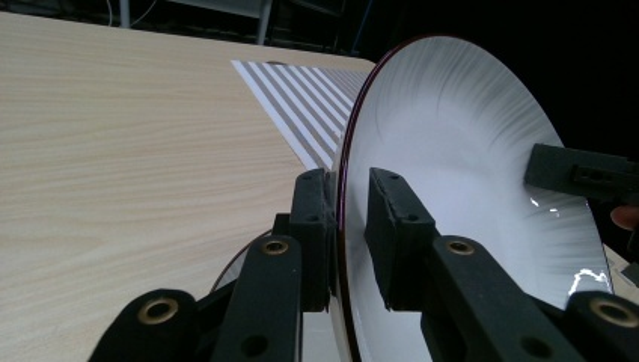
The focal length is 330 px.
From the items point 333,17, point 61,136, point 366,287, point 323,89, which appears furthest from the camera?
point 333,17

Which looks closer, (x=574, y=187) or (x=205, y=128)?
(x=574, y=187)

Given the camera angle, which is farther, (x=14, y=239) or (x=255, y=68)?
(x=255, y=68)

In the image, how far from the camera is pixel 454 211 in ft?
0.56

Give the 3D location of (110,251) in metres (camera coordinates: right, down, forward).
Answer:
(-0.128, 0.043, 0.200)

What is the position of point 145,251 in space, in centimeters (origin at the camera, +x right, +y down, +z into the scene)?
(-11.1, 4.4, 20.7)

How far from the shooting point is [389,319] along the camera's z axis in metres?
0.10

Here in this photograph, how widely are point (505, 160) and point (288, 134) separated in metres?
0.23

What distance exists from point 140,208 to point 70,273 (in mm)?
59

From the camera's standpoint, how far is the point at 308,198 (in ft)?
0.29

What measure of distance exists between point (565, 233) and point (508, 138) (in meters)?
0.07

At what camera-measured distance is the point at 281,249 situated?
0.230ft

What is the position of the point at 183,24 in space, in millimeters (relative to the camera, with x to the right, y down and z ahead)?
(-876, -1004, 2087)

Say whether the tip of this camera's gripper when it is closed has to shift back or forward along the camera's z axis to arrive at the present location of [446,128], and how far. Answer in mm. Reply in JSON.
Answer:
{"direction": "forward", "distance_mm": 63}

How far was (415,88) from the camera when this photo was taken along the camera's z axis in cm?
15.9

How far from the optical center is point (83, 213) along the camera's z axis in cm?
21.3

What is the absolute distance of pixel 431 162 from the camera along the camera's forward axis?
0.562 ft

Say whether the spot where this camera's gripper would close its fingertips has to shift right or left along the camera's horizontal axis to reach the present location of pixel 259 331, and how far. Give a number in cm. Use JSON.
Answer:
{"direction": "left", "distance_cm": 1.9}

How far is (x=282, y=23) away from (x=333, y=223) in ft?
9.07

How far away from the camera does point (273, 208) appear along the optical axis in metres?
0.27

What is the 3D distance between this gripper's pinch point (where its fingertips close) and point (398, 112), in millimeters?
65

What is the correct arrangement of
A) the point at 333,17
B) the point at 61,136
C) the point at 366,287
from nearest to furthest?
1. the point at 366,287
2. the point at 61,136
3. the point at 333,17

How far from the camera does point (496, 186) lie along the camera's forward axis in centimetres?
18.7

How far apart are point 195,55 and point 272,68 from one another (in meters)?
0.11

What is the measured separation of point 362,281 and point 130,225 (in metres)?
0.18

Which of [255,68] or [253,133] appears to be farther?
[255,68]

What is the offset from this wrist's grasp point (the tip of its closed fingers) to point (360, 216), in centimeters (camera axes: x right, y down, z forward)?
(0.5, 0.5, 0.3)
